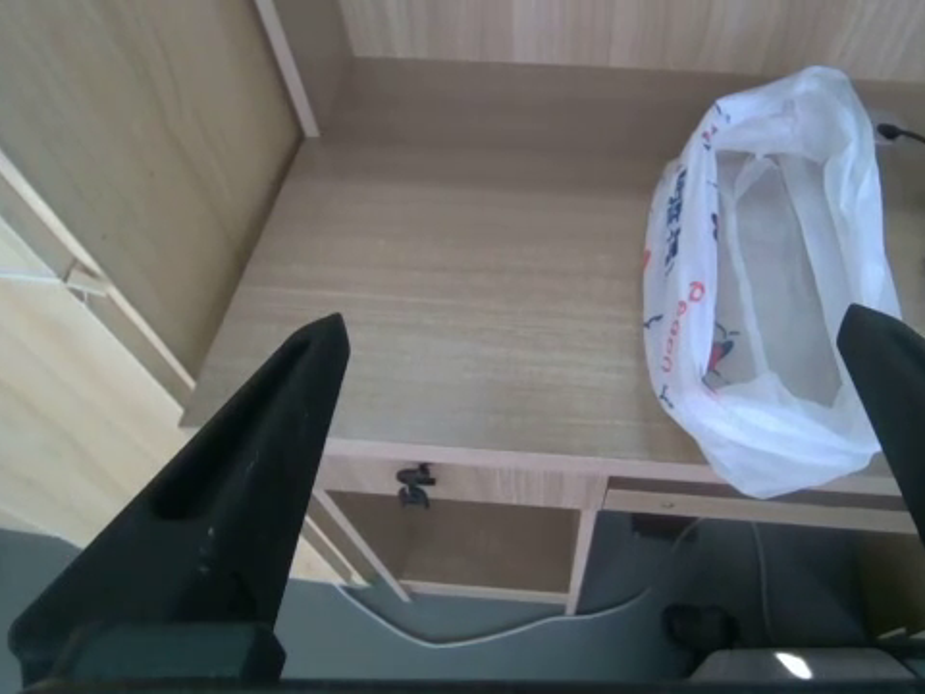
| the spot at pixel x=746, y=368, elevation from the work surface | 0.0 centimetres |
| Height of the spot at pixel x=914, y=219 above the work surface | 0.0 centimetres |
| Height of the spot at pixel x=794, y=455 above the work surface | 6.1 centimetres |
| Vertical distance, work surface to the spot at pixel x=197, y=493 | 32.9 centimetres |
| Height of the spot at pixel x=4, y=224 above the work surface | 15.3 centimetres |
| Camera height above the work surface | 41.1 centimetres |
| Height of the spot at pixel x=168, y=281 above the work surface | 4.2 centimetres |
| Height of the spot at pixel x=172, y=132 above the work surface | 11.4 centimetres |
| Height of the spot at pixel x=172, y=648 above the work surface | 34.2 centimetres |
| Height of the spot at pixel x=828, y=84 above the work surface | 9.5 centimetres |
